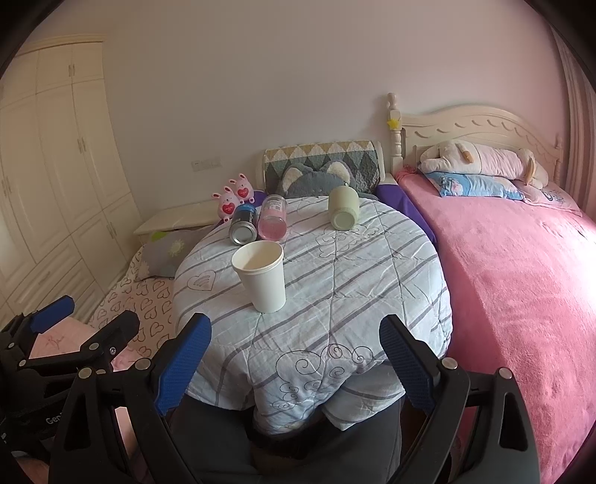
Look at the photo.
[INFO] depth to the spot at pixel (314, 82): 111 cm
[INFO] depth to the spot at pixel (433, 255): 39 cm
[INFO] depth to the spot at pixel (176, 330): 37 cm
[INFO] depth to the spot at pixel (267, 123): 131 cm
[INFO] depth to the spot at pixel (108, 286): 151 cm
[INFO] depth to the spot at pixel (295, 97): 119 cm
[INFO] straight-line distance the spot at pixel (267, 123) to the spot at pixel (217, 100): 41 cm
